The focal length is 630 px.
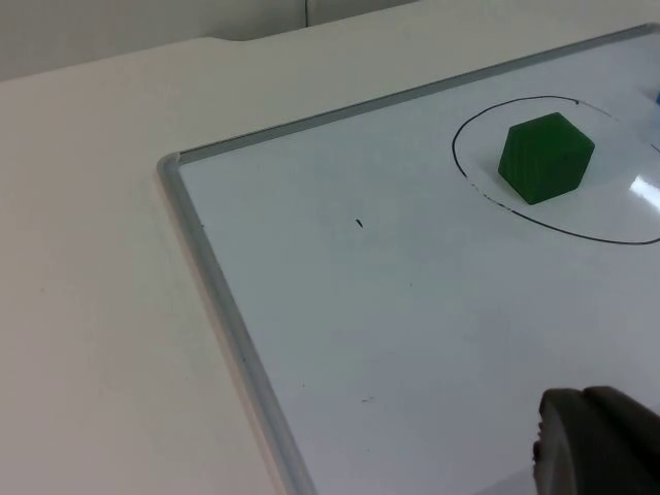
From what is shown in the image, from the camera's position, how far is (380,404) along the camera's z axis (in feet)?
1.357

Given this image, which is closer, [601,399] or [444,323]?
[601,399]

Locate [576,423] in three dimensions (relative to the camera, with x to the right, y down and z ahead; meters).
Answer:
(0.039, 0.026, 0.102)

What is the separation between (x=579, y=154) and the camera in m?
0.510

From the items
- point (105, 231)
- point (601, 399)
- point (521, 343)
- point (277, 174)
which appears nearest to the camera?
point (601, 399)

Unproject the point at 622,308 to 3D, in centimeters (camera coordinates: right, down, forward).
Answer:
(21.0, 3.7, 46.6)

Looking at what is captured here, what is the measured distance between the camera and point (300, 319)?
0.460 m

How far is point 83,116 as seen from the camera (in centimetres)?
62.8

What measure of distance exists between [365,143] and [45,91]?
1.105ft

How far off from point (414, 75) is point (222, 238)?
299 mm

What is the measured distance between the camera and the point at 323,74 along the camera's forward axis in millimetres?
678

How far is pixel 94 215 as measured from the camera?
0.533 m

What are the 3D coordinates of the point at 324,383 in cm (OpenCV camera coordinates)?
(-0.7, 8.3, 42.5)

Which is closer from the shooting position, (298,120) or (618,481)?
(618,481)

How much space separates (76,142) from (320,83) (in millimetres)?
249

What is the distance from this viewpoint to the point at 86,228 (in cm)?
52.3

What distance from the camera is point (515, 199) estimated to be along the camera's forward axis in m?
0.543

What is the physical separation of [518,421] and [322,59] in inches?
17.94

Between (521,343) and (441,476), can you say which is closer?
(441,476)

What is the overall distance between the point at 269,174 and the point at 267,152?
3.2 cm

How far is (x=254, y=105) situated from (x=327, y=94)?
0.251ft

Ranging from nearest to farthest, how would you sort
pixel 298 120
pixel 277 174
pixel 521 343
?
pixel 521 343, pixel 277 174, pixel 298 120

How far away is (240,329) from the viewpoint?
0.455 metres
